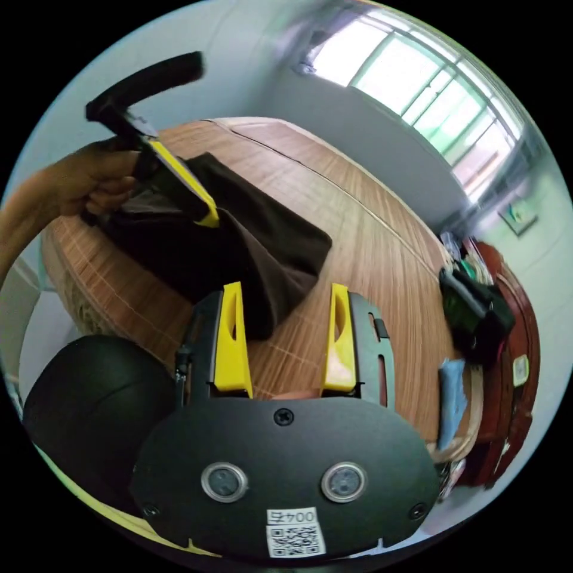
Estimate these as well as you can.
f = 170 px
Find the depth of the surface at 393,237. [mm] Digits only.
732
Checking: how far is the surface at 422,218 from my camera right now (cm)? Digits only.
133.8
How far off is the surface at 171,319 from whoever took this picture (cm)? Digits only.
24.1
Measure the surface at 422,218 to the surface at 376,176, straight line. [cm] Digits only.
68.5
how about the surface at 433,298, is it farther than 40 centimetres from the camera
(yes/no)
Yes
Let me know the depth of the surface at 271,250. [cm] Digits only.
33.9
